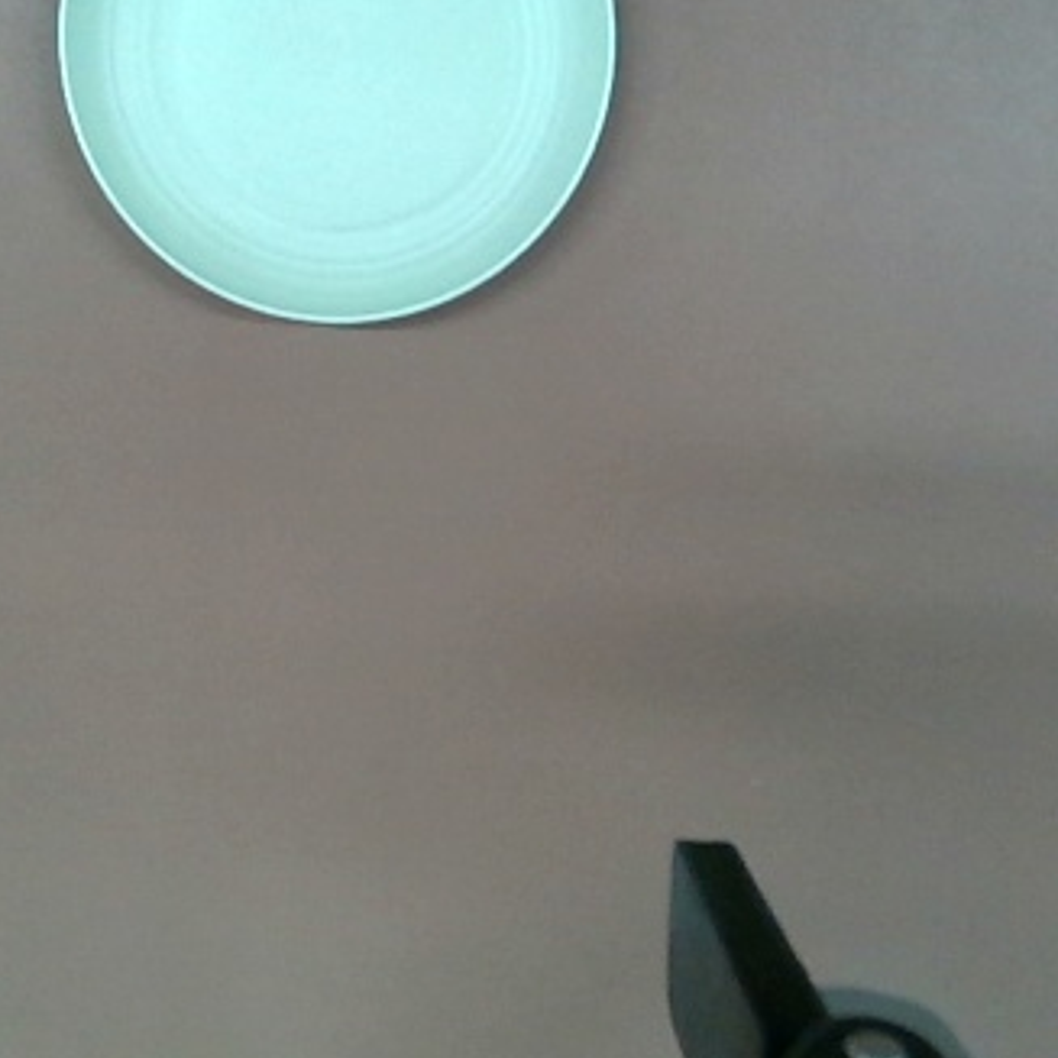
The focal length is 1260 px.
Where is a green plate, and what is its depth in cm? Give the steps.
Location: (341, 33)
Opposite edges: (56, 37), (616, 37)
Size in pixels = 616 - 56 = 560 px
True size: about 22.9 cm
Depth = focal length * true size / size in pixels = 1260 * 22.9 / 560 = 51.5 cm
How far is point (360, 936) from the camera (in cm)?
61.0
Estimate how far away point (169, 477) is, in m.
0.569
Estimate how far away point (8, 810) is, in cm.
60.2
